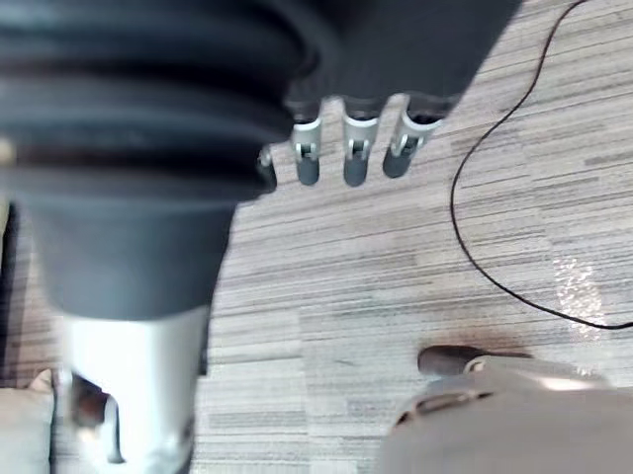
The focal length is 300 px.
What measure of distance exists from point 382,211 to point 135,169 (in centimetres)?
53.2

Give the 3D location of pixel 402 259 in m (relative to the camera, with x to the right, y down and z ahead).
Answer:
(0.166, 0.020, 0.530)

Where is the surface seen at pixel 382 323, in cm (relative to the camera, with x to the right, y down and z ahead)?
(12.9, 13.3, 52.4)

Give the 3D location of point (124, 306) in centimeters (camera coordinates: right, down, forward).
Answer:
(-4.6, 1.5, 7.5)

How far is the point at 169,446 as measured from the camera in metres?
0.10

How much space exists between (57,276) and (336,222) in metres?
0.52

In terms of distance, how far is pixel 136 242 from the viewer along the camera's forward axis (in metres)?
0.06

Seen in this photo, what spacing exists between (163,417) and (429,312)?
0.49 metres

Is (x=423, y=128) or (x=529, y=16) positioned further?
(x=529, y=16)

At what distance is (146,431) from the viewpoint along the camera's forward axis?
0.304ft

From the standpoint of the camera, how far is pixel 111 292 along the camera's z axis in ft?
0.23

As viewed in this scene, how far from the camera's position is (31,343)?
76.2 centimetres

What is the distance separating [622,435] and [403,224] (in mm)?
413

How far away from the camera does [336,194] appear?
581mm

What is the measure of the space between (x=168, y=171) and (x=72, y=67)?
18mm

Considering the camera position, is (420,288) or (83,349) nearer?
(83,349)

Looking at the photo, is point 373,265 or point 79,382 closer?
point 79,382

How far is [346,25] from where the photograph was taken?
0.05 meters

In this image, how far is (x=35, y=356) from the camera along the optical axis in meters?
0.75

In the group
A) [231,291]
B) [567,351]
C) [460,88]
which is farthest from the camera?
[231,291]

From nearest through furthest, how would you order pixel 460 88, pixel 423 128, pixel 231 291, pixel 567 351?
pixel 460 88, pixel 423 128, pixel 567 351, pixel 231 291

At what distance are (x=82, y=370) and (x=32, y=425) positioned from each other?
0.84m

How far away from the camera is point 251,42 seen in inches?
1.82
